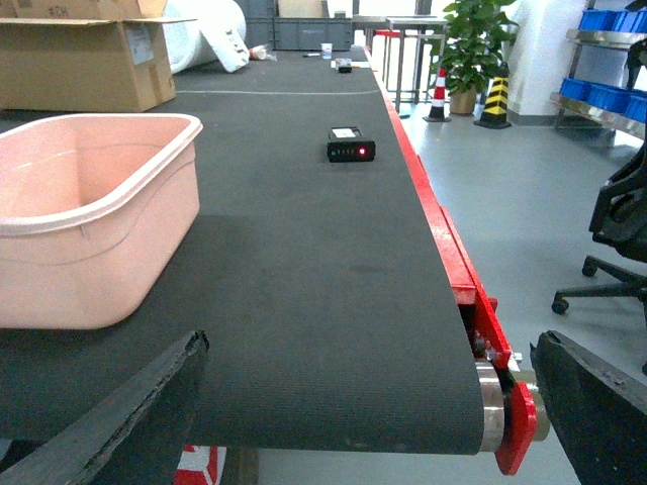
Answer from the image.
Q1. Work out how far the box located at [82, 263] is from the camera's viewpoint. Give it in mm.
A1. Looks like 342mm.

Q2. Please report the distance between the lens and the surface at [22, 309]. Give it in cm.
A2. Depth: 36.9cm.

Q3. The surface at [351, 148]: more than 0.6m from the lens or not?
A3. Yes.

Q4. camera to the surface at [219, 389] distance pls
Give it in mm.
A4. 362mm, roughly.

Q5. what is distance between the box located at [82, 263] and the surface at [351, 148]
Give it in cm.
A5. That's roughly 60.9cm.

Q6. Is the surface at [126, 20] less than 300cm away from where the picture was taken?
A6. Yes.

